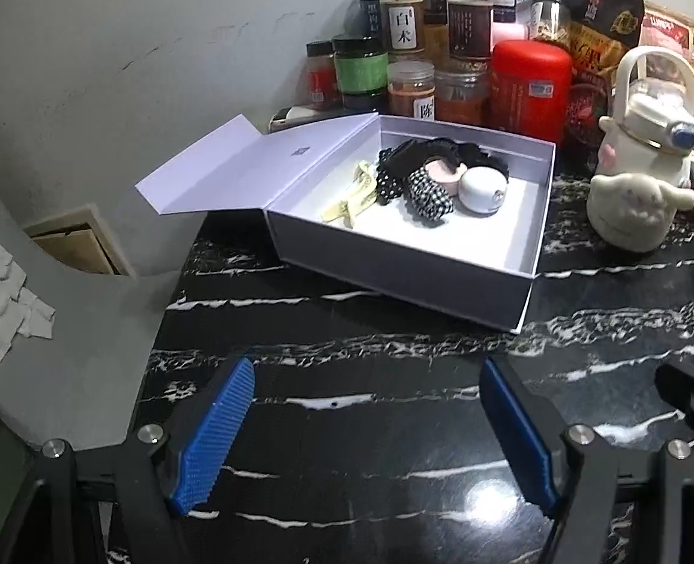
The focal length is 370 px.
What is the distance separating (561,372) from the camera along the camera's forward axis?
0.228 m

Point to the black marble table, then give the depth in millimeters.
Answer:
[380, 371], 256 millimeters

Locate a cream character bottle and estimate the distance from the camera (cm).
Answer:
(644,173), 22.4 cm

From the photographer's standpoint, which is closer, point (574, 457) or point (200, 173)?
point (574, 457)

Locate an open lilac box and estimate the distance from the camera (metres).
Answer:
(410, 263), 0.264 metres

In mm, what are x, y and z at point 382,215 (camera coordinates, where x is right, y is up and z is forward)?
(36, 68, 372)

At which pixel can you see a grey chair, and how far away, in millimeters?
(95, 343), 650 millimeters

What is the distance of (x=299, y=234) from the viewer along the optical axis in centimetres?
30.8

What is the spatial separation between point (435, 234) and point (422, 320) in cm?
10.0

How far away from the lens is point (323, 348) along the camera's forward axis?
27.5cm

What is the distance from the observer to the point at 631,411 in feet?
0.630

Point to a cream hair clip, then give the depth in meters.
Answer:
[347, 200], 0.363 meters

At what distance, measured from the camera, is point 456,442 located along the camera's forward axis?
21.0cm

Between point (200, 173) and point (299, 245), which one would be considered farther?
point (200, 173)

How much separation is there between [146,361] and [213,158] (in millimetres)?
404

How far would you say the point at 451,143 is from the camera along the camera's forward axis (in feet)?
1.285

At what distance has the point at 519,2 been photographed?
378 millimetres

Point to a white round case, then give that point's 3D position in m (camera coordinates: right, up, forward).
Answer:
(480, 189), at (0.129, 0.088, 0.331)

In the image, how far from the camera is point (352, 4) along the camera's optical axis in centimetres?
45.4

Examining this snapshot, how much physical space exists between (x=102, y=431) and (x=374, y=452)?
0.579 meters

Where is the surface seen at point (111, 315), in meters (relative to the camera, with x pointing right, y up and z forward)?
(-0.530, -0.084, 0.705)

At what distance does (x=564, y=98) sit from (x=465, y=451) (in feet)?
1.283

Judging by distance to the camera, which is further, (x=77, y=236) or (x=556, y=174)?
(x=77, y=236)
